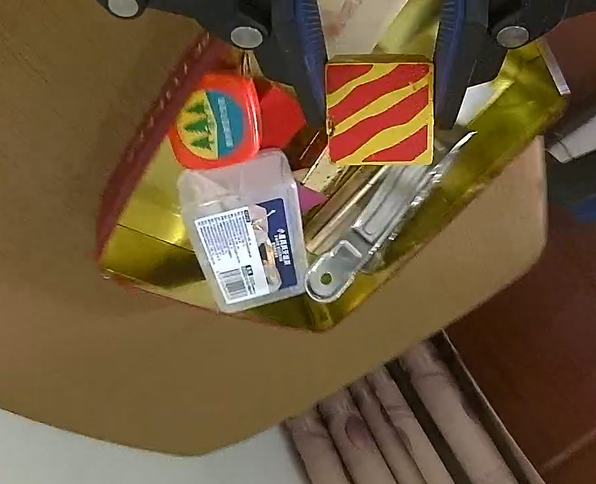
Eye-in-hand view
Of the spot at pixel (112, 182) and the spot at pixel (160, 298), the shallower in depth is the spot at pixel (112, 182).
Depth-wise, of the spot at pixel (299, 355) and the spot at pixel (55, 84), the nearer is the spot at pixel (55, 84).
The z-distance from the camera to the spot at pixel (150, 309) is 32.1 centimetres.
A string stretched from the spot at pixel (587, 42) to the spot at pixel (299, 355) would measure 102.8 centimetres.
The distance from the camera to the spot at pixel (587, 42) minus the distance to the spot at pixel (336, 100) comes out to 67.9 centimetres.
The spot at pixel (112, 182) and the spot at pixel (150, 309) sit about 11.9 centimetres from each other.
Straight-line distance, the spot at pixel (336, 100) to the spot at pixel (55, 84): 19.4 centimetres.
